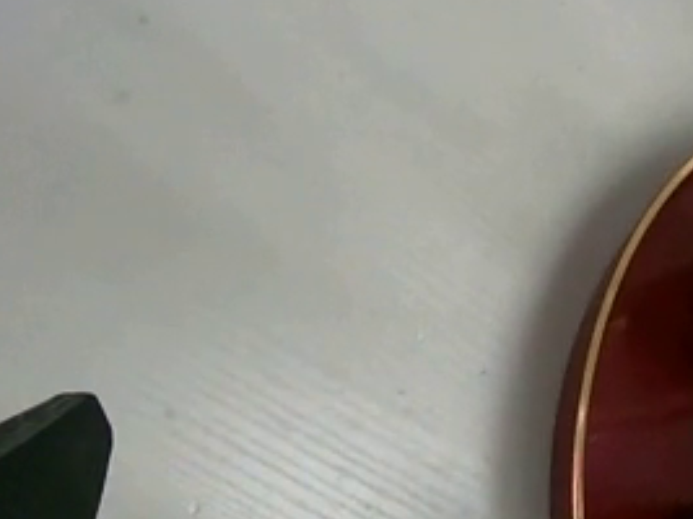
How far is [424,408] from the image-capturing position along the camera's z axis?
11.54 inches

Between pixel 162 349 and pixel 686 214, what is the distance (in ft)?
0.60

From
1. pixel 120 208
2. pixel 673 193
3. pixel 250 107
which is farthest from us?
pixel 673 193

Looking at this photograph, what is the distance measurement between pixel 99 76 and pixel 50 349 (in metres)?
0.08

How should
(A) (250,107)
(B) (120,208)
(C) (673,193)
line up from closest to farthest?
(B) (120,208) → (A) (250,107) → (C) (673,193)

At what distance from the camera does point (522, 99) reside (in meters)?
0.33

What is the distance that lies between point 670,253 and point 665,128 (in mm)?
48

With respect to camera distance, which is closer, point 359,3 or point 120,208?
point 120,208

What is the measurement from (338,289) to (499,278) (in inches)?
2.11

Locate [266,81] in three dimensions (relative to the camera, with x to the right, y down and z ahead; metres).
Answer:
(-0.023, -0.051, 0.300)

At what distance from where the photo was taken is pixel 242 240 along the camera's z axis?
286 mm

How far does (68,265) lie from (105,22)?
0.07m

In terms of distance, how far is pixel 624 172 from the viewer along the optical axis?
0.34 metres

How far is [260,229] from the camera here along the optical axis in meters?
0.29

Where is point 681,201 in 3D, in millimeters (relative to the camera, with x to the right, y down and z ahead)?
(114, -20, 338)

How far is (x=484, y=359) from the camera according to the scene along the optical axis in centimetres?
30.4

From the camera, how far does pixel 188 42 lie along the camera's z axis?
0.29 meters

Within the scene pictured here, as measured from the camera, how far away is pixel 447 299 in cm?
30.4

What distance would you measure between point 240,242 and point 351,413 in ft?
0.19

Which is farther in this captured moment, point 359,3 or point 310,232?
point 359,3

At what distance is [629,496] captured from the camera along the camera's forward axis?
12.09 inches

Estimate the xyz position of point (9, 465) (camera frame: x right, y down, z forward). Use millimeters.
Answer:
(-39, 24, 120)
